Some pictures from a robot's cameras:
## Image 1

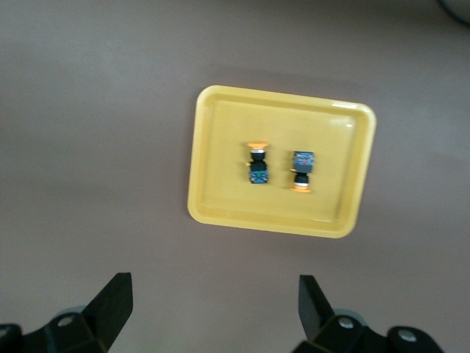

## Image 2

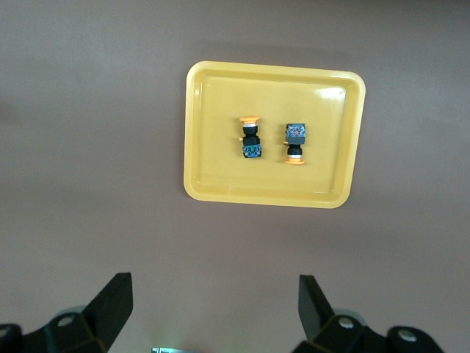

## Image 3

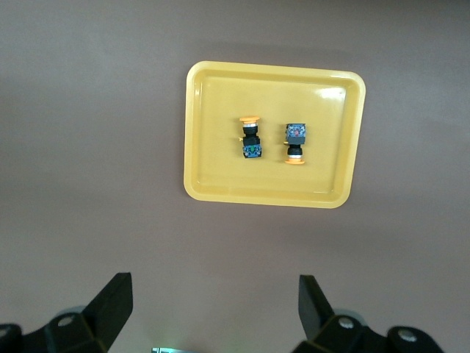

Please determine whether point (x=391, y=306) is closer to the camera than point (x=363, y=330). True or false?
False.
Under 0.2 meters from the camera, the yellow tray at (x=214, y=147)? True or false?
False.
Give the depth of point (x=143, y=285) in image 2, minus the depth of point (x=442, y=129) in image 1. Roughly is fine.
0.09 meters.
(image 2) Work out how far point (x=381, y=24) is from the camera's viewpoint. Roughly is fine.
About 0.53 meters.
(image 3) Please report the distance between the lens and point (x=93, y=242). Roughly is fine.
About 0.62 meters.
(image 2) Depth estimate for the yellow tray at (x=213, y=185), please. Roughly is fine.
About 0.59 meters.
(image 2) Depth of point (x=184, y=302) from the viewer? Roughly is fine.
About 0.65 meters.
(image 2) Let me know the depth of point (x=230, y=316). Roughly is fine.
About 0.66 meters.
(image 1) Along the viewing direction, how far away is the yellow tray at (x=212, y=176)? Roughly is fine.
About 0.57 meters.
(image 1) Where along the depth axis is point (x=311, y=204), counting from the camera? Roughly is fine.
About 0.59 meters.
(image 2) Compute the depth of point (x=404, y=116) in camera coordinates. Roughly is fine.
About 0.56 meters.
